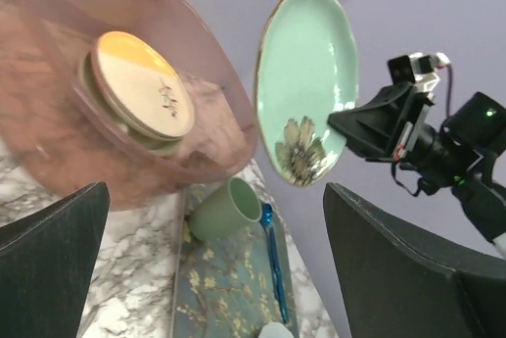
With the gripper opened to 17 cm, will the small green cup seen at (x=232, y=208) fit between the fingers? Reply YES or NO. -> YES
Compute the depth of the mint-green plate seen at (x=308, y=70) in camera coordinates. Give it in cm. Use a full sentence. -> Relative to the camera, the mint-green plate seen at (x=308, y=70) sits at a depth of 40.2 cm.
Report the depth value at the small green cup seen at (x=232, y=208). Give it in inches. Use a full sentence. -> From the lens, the small green cup seen at (x=232, y=208) is about 22.4 in away.
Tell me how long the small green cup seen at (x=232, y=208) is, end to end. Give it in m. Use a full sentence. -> The longest visible dimension of the small green cup seen at (x=232, y=208) is 0.119 m.
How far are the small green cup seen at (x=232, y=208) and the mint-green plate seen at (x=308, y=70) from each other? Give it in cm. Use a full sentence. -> The real-world distance between the small green cup seen at (x=232, y=208) and the mint-green plate seen at (x=308, y=70) is approximately 25.2 cm.
